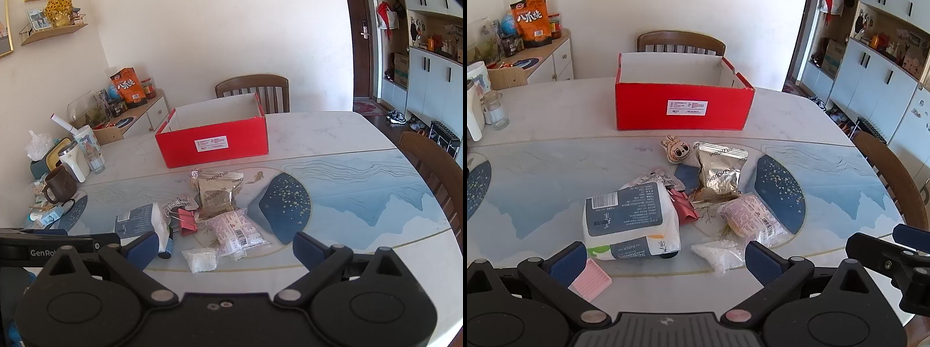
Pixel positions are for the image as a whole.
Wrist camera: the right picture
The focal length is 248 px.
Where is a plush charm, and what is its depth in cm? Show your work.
Location: (675, 151)
Endpoints: (666, 156), (684, 142)
Apparent size = sqrt((684 - 666)^2 + (156 - 142)^2) = 23 px
Physical size ≈ 4.1 cm
Depth = focal length * physical size / apparent size = 248 * 4.1 / 23 = 44.2 cm
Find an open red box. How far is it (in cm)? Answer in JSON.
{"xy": [684, 106], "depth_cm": 46.8}
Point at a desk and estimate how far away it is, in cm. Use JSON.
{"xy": [543, 120], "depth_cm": 51.9}
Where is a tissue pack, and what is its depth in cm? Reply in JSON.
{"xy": [633, 220], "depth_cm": 28.9}
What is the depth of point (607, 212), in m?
0.285
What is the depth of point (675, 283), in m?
0.290
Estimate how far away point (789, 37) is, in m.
1.119
